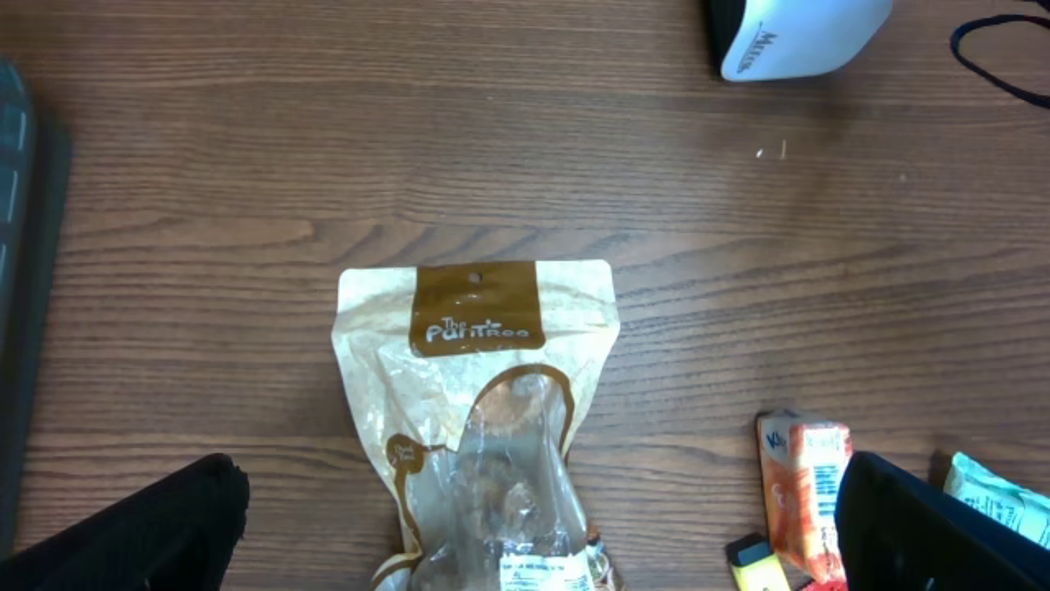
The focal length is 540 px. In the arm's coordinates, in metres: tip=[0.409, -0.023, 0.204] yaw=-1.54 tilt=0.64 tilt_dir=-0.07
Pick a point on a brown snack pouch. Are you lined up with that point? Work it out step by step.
Brown snack pouch: at (471, 343)
Spot straight below the gripper: (496, 424)
Error right in the picture ≈ -0.014 m
Error up in the picture ≈ 0.040 m
Picture right, in the arm's axes = (cos(yaw), sin(yaw)) = (cos(-1.54), sin(-1.54)) = (0.031, -1.000)
Picture up, in the arm's axes = (-sin(yaw), cos(yaw)) = (1.000, 0.031)
Move = error right * picture right + error up * picture up = -0.014 * (0.031, -1.000) + 0.040 * (1.000, 0.031) = (0.040, 0.015) m
Target = tip + move = (0.409, -0.023) + (0.040, 0.015) = (0.449, -0.008) m
Distance to move = sqrt(0.040^2 + 0.015^2) = 0.043 m
Lined up (within 0.02 m)? 0.043 >= 0.02, so no
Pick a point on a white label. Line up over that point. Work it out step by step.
White label: at (548, 567)
Spot straight below the gripper: (496, 424)
Error right in the picture ≈ 0.027 m
Error up in the picture ≈ -0.068 m
Picture right, in the arm's axes = (cos(yaw), sin(yaw)) = (cos(-1.54), sin(-1.54)) = (0.031, -1.000)
Picture up, in the arm's axes = (-sin(yaw), cos(yaw)) = (1.000, 0.031)
Move = error right * picture right + error up * picture up = 0.027 * (0.031, -1.000) + (-0.068) * (1.000, 0.031) = (-0.067, -0.029) m
Target = tip + move = (0.409, -0.023) + (-0.067, -0.029) = (0.342, -0.052) m
Distance to move = sqrt((-0.067)^2 + (-0.029)^2) = 0.073 m
Lined up to begin with (within 0.02 m)? 0.073 >= 0.02, so no
